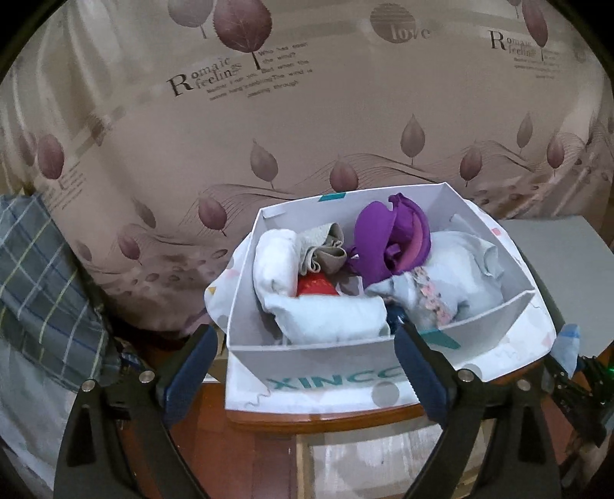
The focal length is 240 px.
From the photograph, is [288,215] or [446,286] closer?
[446,286]

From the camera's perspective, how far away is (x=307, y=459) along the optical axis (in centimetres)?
30.9

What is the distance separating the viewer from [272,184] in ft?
1.516

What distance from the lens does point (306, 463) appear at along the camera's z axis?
0.294 m

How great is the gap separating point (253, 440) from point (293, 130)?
0.826 m

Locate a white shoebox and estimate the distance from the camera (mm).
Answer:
(307,347), 166 mm

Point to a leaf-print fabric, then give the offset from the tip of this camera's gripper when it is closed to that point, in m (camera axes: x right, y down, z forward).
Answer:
(269, 115), offset (-0.063, -0.285, 0.218)

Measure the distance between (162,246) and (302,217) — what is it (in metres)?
0.385

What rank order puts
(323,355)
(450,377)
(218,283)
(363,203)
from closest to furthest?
(450,377), (323,355), (363,203), (218,283)

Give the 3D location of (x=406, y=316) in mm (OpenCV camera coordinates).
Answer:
(101, 56, 221)

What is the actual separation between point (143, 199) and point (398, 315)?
0.523 metres

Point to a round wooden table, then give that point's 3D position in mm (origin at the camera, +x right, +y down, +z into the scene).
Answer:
(326,422), at (22, 175, 214)

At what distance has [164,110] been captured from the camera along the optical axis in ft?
1.021

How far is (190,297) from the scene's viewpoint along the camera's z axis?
63.5 centimetres

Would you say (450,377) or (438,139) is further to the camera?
(438,139)

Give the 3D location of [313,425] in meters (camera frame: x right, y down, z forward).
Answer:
(0.008, 0.181, 0.216)

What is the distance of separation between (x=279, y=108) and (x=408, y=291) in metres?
0.345

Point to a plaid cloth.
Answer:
[35, 276]

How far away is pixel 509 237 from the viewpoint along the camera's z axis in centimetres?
35.5

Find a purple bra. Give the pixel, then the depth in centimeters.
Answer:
(384, 238), 24.9 centimeters

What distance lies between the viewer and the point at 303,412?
223mm

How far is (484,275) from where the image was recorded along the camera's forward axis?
0.209m
